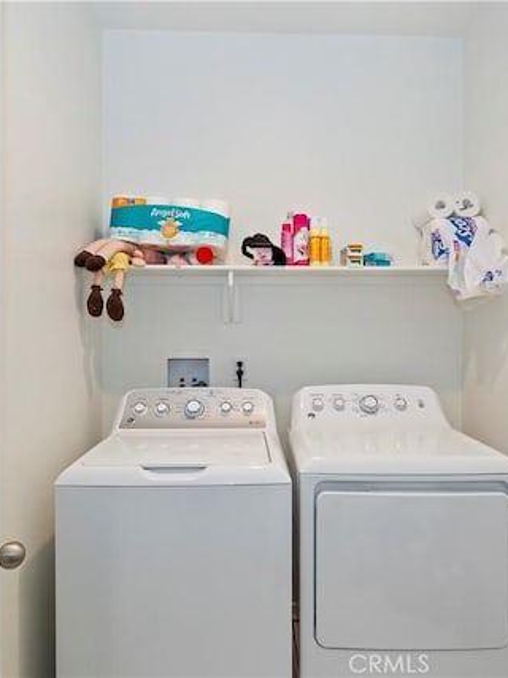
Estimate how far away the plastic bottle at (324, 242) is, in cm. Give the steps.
Edges: (325, 219), (325, 266)
Real span ~ 18.4 cm
Apparent span = 266 - 219 = 47 px
Focal length ~ 480 px
Distance from the camera = focal length * real span / apparent span = 480 * 18.4 / 47 = 187.9 cm
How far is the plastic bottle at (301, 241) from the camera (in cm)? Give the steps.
Edges: (300, 211), (302, 265)
Real span ~ 21.1 cm
Apparent span = sqrt((302 - 300)**2 + (265 - 211)**2) = 54 px
Distance from the camera = focal length * real span / apparent span = 480 * 21.1 / 54 = 187.6 cm
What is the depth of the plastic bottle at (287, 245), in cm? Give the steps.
Edges: (286, 220), (287, 264)
Real span ~ 17.3 cm
Apparent span = sqrt((287 - 286)**2 + (264 - 220)**2) = 44 px
Distance from the camera = focal length * real span / apparent span = 480 * 17.3 / 44 = 188.7 cm
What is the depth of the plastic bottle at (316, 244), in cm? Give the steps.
Edges: (316, 217), (315, 266)
Real span ~ 18.9 cm
Apparent span = sqrt((316 - 315)**2 + (266 - 217)**2) = 49 px
Distance from the camera = focal length * real span / apparent span = 480 * 18.9 / 49 = 185.1 cm
